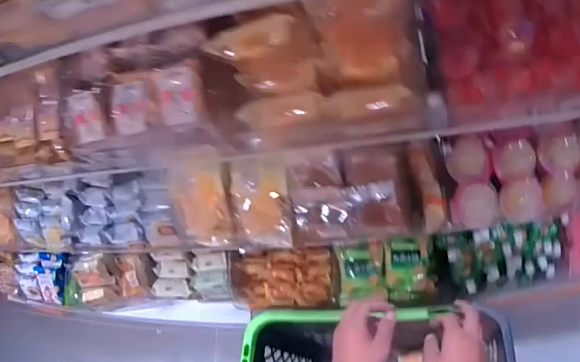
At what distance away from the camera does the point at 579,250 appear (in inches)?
32.39

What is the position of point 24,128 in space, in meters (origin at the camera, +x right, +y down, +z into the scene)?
(-0.417, -0.066, 0.623)

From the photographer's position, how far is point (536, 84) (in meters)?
0.461

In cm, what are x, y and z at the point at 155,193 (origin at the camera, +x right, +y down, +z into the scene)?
(-27.3, 3.0, 89.7)

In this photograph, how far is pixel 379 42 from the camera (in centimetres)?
52.1

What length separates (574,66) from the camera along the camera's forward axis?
0.439m

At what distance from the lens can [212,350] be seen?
1464 millimetres

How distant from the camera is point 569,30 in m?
0.468

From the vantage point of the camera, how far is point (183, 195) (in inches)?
32.24

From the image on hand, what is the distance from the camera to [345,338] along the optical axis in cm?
52.4

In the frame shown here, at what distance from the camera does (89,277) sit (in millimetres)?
1125
